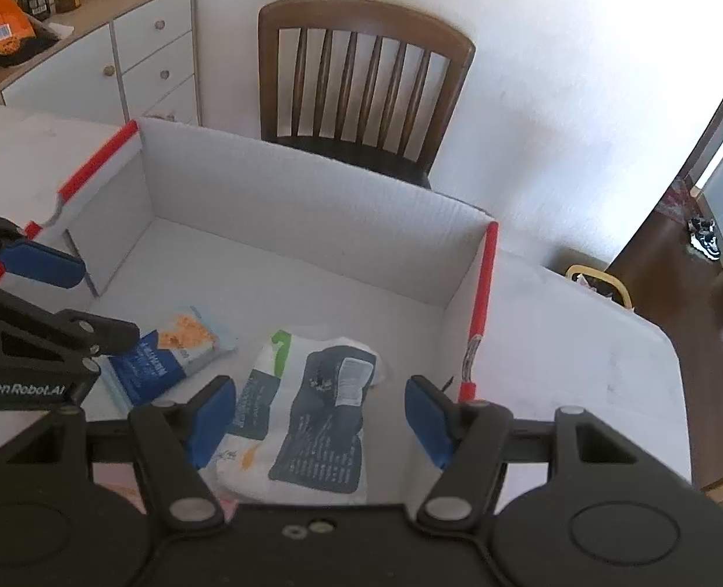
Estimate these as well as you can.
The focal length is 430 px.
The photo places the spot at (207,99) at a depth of 42.8 in.
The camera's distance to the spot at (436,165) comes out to 42.6 in.
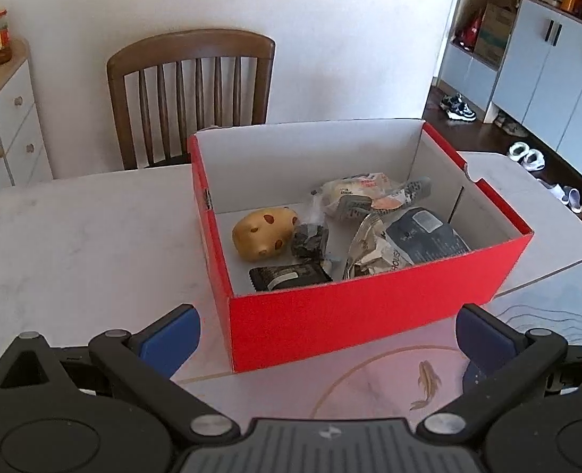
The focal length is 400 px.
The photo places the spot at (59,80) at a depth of 35.7 in.
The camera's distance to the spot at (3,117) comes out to 26.9 in.
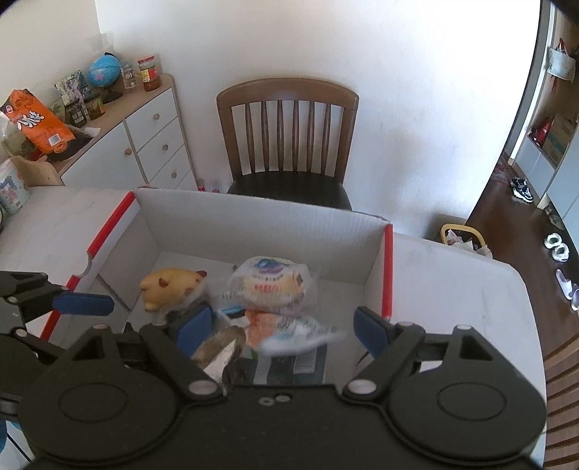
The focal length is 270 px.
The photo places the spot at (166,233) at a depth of 12.2 in.
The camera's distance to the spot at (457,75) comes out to 23.6 in.
